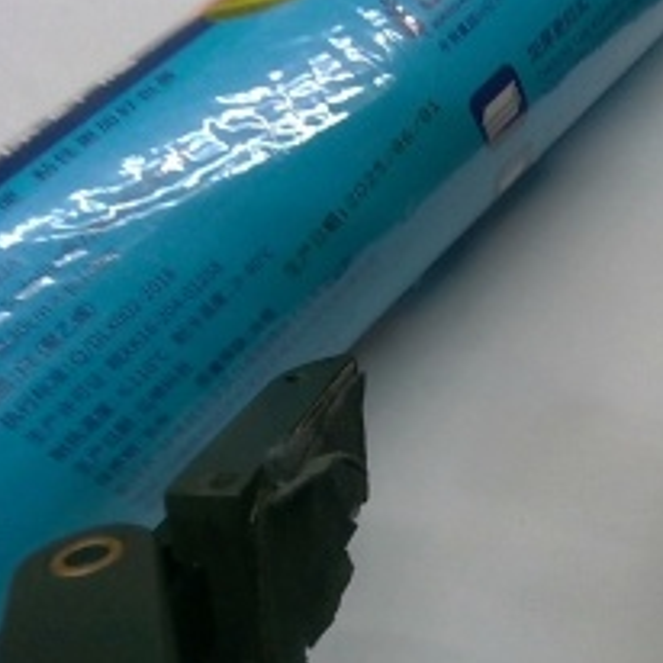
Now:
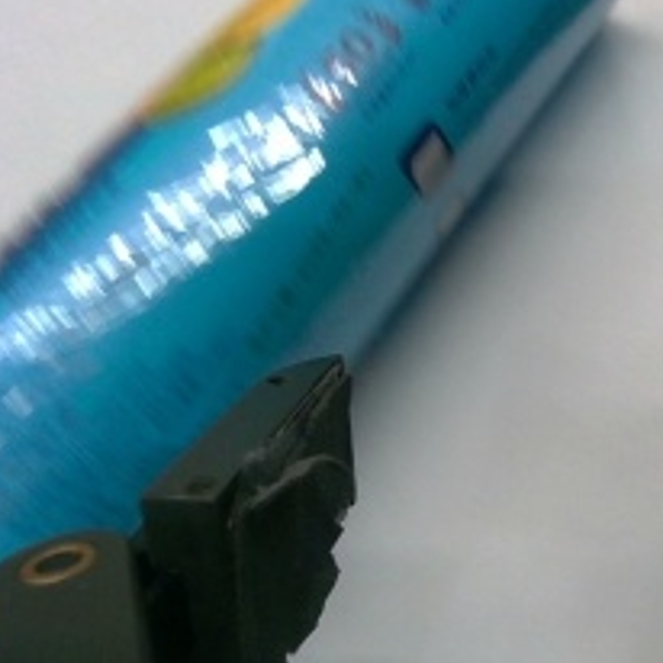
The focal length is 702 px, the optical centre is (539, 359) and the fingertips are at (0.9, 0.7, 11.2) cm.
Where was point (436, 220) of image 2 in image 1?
[498, 172]
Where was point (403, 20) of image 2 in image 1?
out of view
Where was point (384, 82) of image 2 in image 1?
[468, 13]
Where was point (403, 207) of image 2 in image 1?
[467, 152]
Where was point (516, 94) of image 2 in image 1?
[599, 57]
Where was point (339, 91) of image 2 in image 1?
[418, 14]
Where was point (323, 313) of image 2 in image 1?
[368, 252]
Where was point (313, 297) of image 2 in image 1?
[360, 233]
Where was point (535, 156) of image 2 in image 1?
[606, 127]
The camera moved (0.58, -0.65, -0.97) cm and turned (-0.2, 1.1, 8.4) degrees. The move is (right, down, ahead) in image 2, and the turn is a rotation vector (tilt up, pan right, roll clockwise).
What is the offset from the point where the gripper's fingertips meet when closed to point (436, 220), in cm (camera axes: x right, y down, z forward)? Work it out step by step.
Same point in image 1: (498, 172)
Lens distortion: small
With the camera's turn undone = (498, 172) rotated by (0.2, -1.1, -8.4) degrees = (457, 178)
Shift in y = 178 - 220 = -42 px
Pixels from centre = 178 - 359 = -181 px
Depth = (focal length · move down - pixels from centre · move ahead) / shift = (702 · (-0.65) - (-181) · (-0.97)) / (-42) = (-456.3 - 175.57) / (-42) = -631.87 / (-42) = 15.0 cm
Right of the camera = (x - centre x) · depth / focal length = (436 - 539) · 15.0 / 702 = -2.2 cm
Down from the camera = (y - centre y) · depth / focal length = (220 - 359) · 15.0 / 702 = -3.0 cm
Offset = (right, down, depth) - fingertips = (-2.2, -3.0, 15.0) - (0.9, 0.7, 11.2) = (-3.1, -3.7, 3.8) cm
If I closed now, would that point be between the fingertips? no
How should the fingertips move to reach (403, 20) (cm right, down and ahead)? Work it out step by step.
Same point in image 1: out of view, so can't triangulate
Depth ≈ 12.6 cm
Right of the camera = (x - centre x) · depth / focal length = (403 - 539) · 12.6 / 702 = -2.4 cm
Down from the camera = (y - centre y) · depth / focal length = (20 - 359) · 12.6 / 702 = -6.1 cm
Offset = (right, down, depth) - fingertips = (-2.4, -6.1, 12.6) - (0.9, 0.7, 11.2) = (-3.3, -6.8, 1.4) cm
If I closed now, would that point be between the fingertips? no
